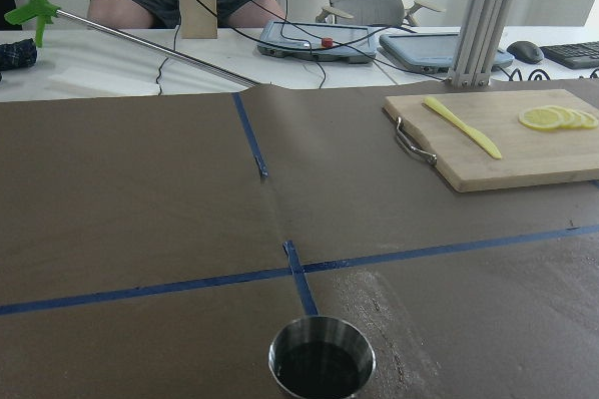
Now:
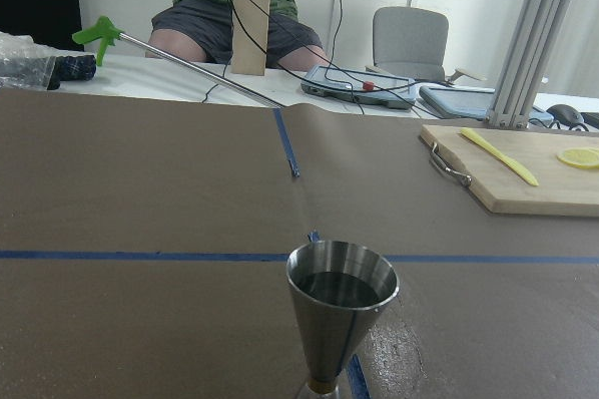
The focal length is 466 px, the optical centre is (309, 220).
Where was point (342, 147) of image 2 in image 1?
[306, 133]
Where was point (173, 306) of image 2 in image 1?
[161, 346]
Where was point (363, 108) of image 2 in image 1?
[323, 68]
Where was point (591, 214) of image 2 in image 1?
[551, 181]
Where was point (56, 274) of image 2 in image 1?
[41, 327]
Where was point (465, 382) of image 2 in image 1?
[441, 387]
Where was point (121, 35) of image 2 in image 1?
[59, 12]
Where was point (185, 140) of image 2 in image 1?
[147, 145]
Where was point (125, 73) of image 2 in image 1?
[70, 53]
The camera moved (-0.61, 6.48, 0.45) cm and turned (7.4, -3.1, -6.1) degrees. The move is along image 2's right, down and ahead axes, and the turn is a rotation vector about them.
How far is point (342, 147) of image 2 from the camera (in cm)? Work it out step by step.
Same point in image 1: (306, 133)
Lens distortion: small
Corrected for the turn = (306, 133) rotated by (-7.4, 3.1, 6.1) degrees = (337, 195)
Shift in y = 195 - 147 = 48 px
Pixels from centre = 195 - 220 = -25 px
Depth = (focal length * move down - pixels from centre * move ahead) / shift = (466 * 6.48 - (-25) * 0.45) / 48 = (3019.68 - (-11.25)) / 48 = 3030.93 / 48 = 63.1 cm
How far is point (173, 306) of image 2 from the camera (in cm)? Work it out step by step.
Same point in image 1: (161, 346)
Lens distortion: small
Corrected for the turn = (161, 346) rotated by (-7.4, 3.1, 6.1) degrees = (167, 395)
Shift in y = 395 - 306 = 89 px
Pixels from centre = 395 - 220 = 175 px
Depth = (focal length * move down - pixels from centre * move ahead) / shift = (466 * 6.48 - 175 * 0.45) / 89 = (3019.68 - 78.75) / 89 = 2940.93 / 89 = 33.0 cm
